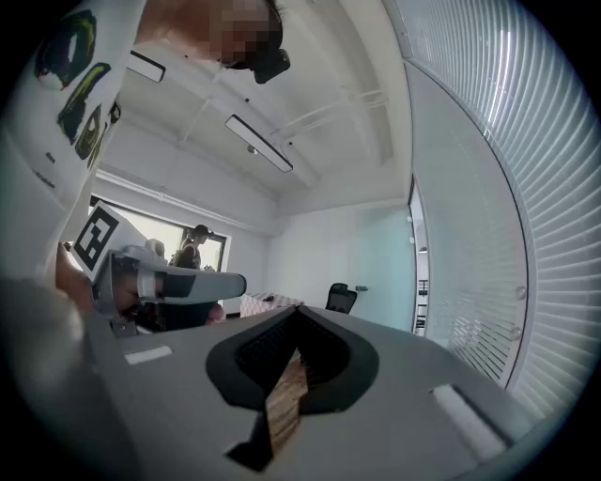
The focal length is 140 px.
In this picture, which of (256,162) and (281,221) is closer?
(256,162)

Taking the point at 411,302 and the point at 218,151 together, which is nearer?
the point at 411,302

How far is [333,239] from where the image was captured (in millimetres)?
2649

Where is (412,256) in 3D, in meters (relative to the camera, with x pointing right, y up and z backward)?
(1.693, -0.281, -1.816)

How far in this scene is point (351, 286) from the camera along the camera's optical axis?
2236mm

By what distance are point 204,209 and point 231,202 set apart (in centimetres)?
72.2

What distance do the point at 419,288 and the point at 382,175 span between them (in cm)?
214.5

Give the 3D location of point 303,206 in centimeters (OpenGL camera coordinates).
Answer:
(6.6, 77.3, -334.1)

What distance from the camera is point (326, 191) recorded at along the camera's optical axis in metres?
3.09

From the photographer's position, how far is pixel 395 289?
72.53 inches

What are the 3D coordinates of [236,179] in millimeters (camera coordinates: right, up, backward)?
(-1503, 1359, -2986)

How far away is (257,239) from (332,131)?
298.2 cm

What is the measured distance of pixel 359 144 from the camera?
2.39m

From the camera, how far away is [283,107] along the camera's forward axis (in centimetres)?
179.4

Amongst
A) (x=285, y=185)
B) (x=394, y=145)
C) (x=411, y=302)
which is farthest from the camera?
(x=285, y=185)

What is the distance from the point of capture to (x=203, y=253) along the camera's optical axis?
2750 millimetres

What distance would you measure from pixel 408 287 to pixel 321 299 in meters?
1.46

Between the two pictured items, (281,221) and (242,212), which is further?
(281,221)

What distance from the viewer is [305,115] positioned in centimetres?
153.4

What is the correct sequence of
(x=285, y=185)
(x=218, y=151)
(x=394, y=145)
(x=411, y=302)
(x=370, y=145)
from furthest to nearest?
(x=285, y=185)
(x=218, y=151)
(x=370, y=145)
(x=394, y=145)
(x=411, y=302)

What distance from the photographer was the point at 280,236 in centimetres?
351.7

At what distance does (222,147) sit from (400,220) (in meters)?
3.65

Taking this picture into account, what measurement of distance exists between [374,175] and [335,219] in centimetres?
121.0
